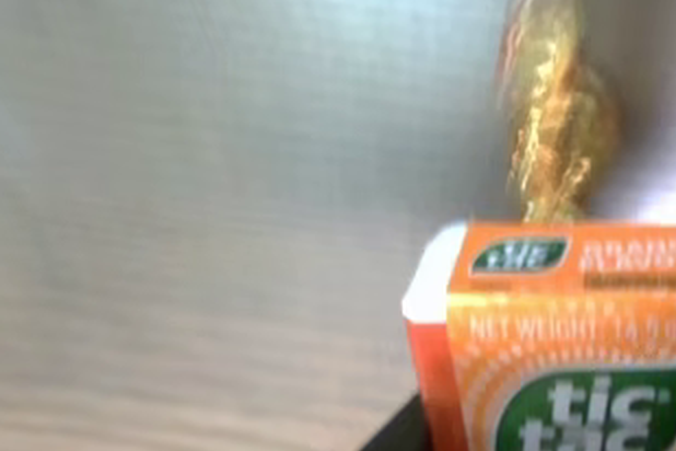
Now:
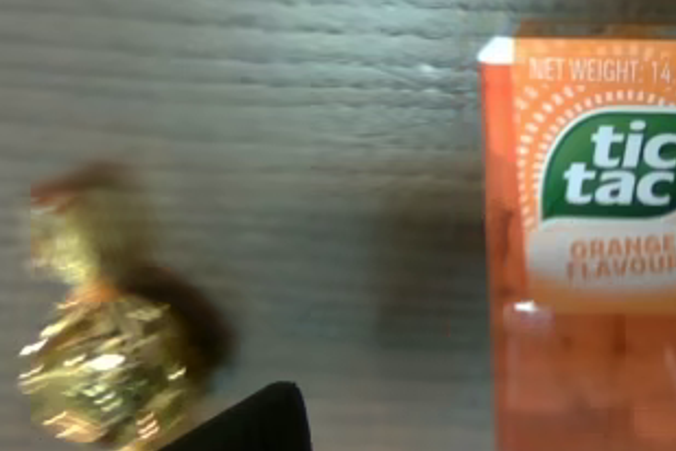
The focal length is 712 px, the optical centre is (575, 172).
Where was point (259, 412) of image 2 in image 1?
on the gripper
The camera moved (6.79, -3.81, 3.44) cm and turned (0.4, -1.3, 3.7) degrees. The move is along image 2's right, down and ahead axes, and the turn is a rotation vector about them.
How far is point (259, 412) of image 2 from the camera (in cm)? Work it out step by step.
Same point in image 1: it moves with the camera, so can't triangulate
Depth ≈ 8.8 cm
